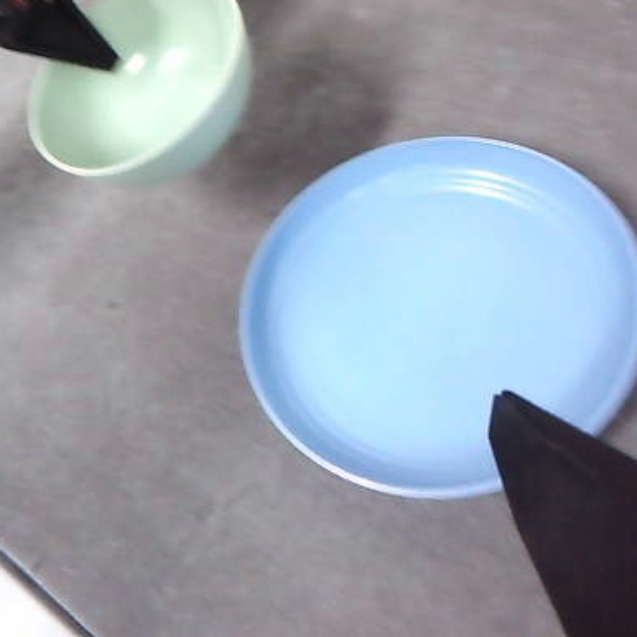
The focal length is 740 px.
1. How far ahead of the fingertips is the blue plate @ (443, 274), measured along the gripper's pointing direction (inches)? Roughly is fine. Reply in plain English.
Along the gripper's pointing direction, the blue plate @ (443, 274) lies ahead of the fingertips by 10 inches.
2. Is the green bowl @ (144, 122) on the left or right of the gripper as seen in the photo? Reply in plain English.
In the photo, the green bowl @ (144, 122) is found to the left of the gripper.
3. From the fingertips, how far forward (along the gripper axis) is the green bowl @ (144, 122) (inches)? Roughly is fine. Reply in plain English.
The gripper's remaining advance to be level with the green bowl @ (144, 122) is 14 inches.
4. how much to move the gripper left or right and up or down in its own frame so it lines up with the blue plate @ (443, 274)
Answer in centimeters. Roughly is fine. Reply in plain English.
In the gripper's frame, pointing the fingers straight at the blue plate @ (443, 274) calls for a shift of 12 centimeters right and 9 centimeters down.
